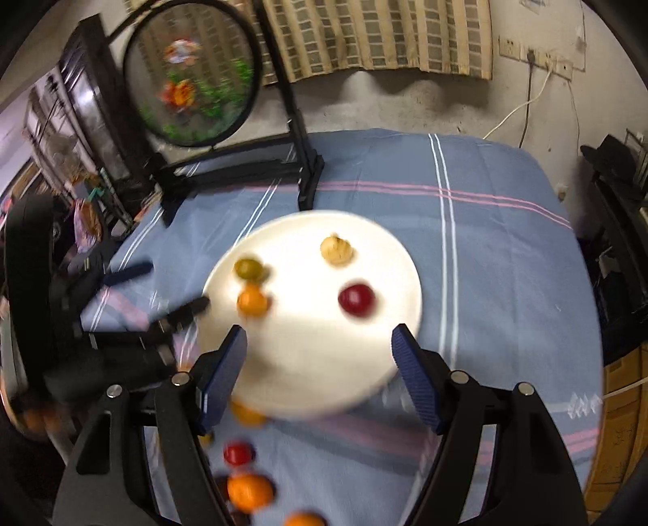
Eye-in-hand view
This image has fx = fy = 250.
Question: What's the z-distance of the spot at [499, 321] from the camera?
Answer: 0.211 m

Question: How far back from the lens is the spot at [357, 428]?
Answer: 0.195 m

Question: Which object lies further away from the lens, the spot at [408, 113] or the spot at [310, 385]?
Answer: the spot at [408, 113]

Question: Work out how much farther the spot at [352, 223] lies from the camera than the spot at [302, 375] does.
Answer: 0.080 m

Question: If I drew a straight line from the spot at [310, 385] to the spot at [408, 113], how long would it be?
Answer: 0.996 m

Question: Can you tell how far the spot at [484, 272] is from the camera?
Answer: 0.246 m

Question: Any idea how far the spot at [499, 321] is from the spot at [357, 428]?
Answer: 0.184 m

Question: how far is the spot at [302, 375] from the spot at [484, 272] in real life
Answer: 0.235 m

